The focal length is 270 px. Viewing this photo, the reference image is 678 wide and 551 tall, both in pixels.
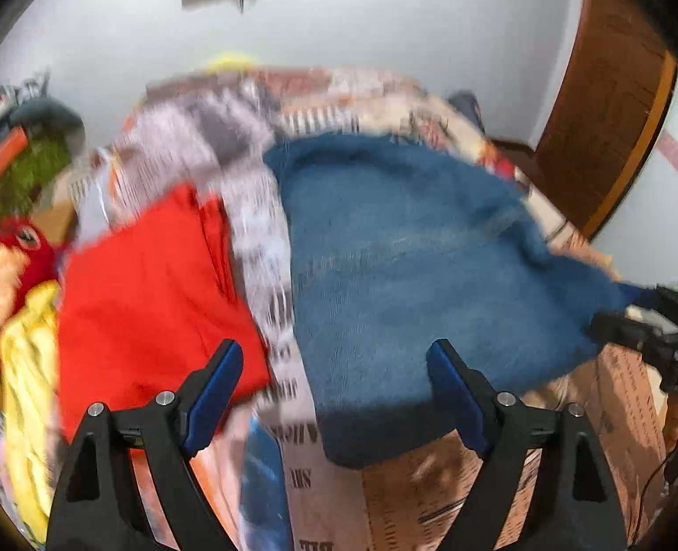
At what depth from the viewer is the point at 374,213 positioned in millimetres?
197

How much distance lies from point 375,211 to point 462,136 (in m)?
0.411

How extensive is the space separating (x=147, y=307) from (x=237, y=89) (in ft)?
1.422

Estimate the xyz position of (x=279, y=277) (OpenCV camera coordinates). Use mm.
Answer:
(-60, 2, 269)

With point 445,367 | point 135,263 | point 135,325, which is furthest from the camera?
point 135,263

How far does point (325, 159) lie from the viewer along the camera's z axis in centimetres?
22.3

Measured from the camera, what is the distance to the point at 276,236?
287mm

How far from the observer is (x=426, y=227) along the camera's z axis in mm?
193

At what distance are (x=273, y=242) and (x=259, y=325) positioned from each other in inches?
3.60

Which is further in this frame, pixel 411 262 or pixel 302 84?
pixel 302 84

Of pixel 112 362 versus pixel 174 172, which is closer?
pixel 112 362

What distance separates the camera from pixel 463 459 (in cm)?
14.2

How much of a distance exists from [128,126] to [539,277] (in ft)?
1.844

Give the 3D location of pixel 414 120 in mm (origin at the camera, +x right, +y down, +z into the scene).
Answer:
(133, -273, 408)

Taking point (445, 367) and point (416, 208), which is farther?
point (416, 208)

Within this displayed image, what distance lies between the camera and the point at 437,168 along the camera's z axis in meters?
0.208

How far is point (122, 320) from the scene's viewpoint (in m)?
0.179

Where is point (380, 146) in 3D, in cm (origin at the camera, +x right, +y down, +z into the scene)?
(3.7, -11.2, 21.5)

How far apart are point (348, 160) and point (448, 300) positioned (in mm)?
145

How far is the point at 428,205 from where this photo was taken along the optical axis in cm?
20.3

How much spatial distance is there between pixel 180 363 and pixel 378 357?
0.468ft

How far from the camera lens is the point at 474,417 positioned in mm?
65

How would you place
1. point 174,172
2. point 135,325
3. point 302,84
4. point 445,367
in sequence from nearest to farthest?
point 445,367
point 135,325
point 174,172
point 302,84
